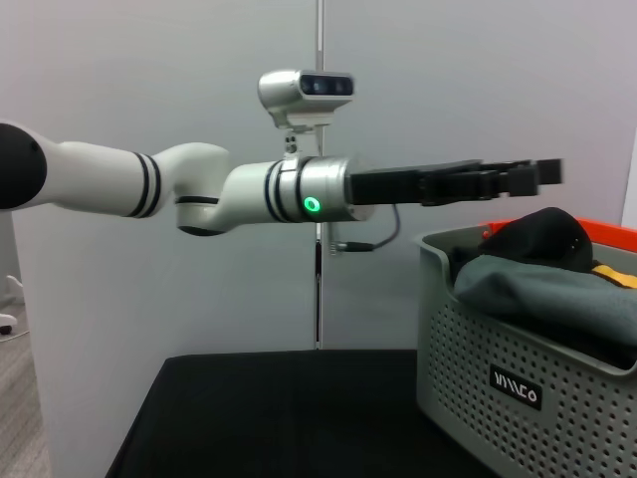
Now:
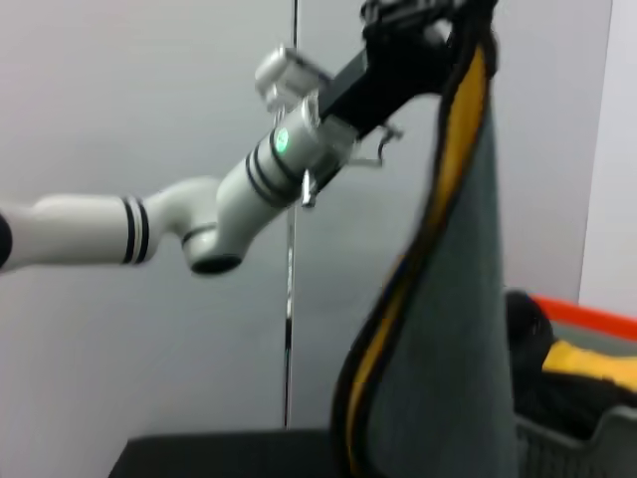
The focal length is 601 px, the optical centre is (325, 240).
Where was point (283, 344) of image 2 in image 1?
[314, 266]
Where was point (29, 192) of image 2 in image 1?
[52, 114]
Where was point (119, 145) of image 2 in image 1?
[140, 63]
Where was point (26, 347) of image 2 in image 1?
[62, 269]
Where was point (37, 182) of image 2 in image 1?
[59, 104]
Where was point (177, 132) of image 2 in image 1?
[199, 47]
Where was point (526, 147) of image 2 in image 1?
[573, 54]
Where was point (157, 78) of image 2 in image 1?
out of view
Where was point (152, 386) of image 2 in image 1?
[187, 307]
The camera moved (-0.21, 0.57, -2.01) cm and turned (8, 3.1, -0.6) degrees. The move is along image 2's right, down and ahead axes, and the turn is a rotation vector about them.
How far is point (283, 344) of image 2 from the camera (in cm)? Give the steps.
Same point in image 1: (314, 266)
Lens distortion: small
Without the rotation = (314, 266) rotated by (-8, -3.1, 0.6) degrees = (280, 351)
Parallax in y = 351 - 344 = 7 px, too small to triangulate
Depth ≈ 76.8 cm
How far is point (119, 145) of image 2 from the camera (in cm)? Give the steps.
Same point in image 1: (140, 63)
Lens distortion: small
Without the rotation = (140, 63) rotated by (-8, -3.1, 0.6) degrees = (112, 147)
Parallax in x = 112 - 119 = -7 px, too small to triangulate
Depth ≈ 71.2 cm
